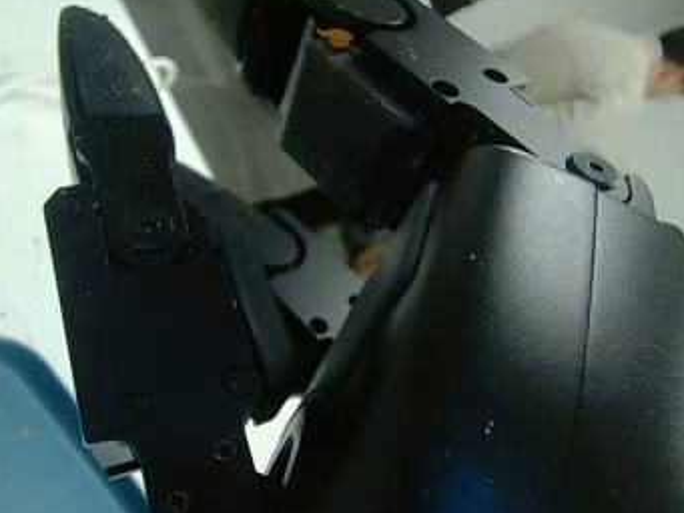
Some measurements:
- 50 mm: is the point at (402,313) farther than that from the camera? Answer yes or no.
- Yes.
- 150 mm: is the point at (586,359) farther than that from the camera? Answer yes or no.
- No.
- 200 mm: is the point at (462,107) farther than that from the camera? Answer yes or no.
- No.
